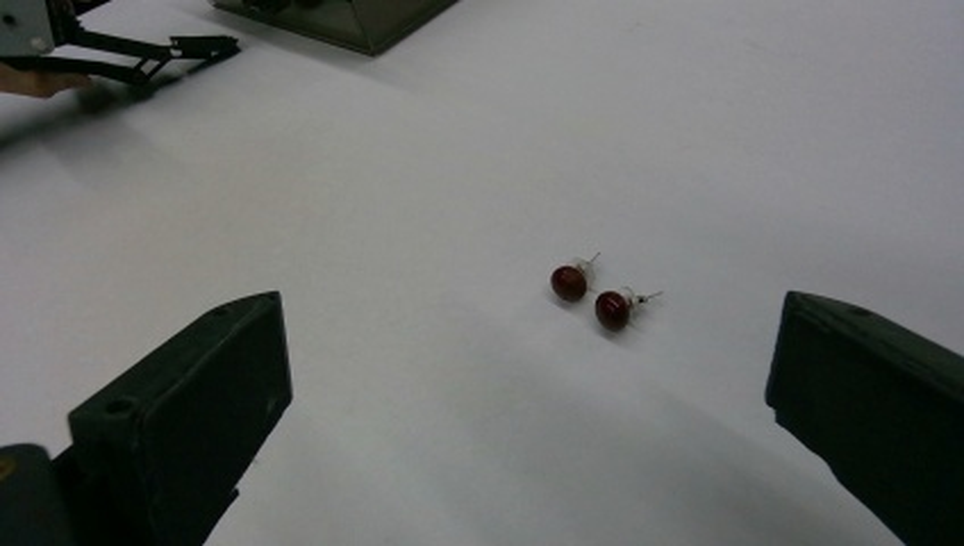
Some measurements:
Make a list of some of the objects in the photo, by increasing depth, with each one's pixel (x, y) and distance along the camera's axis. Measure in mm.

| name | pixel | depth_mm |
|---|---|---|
| dark red stud earring | [615, 310] | 139 |
| dark red stud earring | [571, 280] | 148 |

